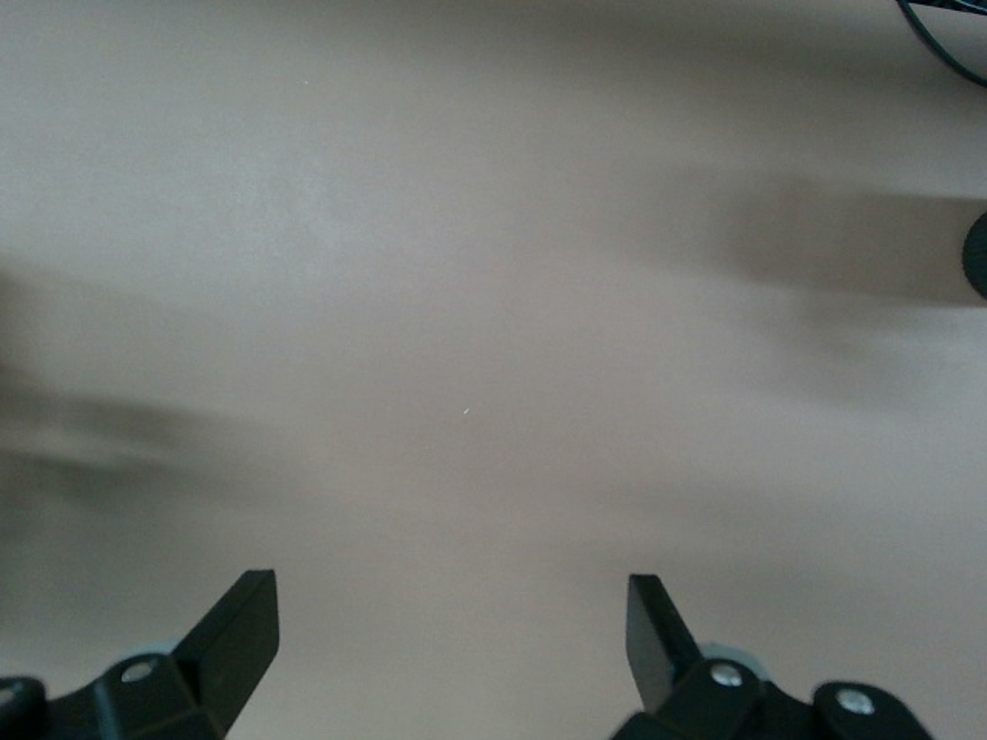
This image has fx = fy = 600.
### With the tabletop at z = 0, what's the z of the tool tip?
0.399 m

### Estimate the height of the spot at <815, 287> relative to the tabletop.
0.000 m

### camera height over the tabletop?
0.557 m

